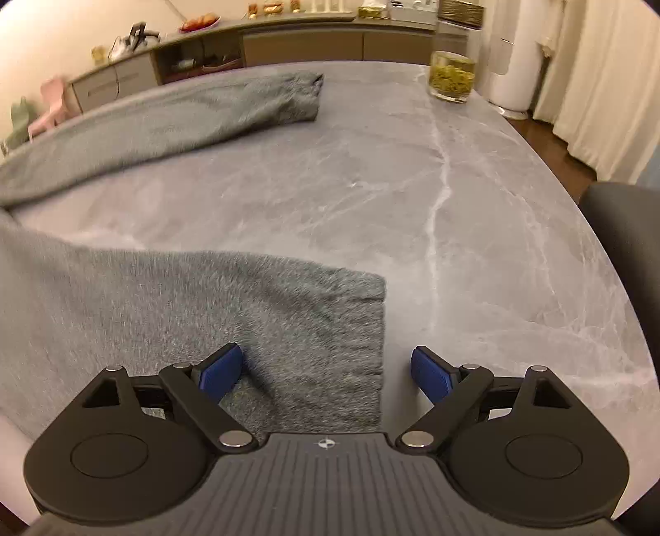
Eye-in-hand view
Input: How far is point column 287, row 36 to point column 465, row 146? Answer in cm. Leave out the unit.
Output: 132.4
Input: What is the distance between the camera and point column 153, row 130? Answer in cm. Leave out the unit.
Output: 31.3
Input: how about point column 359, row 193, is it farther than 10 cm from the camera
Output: yes
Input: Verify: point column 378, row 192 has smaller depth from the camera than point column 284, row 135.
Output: yes
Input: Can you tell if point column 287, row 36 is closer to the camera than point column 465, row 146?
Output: no
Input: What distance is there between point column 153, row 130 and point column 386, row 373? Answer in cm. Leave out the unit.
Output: 38.2
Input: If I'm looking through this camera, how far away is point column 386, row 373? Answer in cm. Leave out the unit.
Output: 13.8
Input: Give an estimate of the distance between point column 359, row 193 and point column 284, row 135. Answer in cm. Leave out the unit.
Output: 11.7
